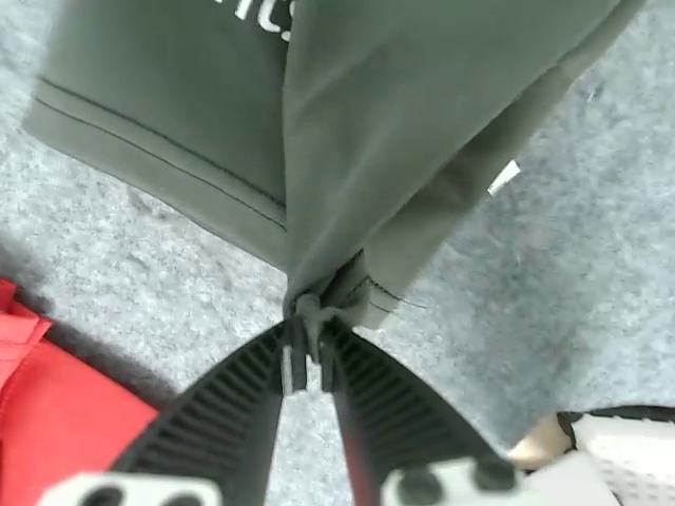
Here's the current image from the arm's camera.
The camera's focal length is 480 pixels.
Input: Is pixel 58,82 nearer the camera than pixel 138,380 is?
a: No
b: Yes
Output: b
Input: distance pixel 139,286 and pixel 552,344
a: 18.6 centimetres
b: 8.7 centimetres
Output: a
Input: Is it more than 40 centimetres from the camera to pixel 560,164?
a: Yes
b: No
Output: b
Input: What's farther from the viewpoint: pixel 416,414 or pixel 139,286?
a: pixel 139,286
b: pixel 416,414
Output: a
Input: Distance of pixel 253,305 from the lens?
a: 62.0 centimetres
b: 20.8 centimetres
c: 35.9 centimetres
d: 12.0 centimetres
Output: b
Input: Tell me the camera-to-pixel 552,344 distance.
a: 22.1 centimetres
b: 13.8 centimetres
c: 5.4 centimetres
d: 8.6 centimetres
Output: a
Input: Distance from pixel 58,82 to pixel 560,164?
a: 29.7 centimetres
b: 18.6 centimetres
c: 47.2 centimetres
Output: b
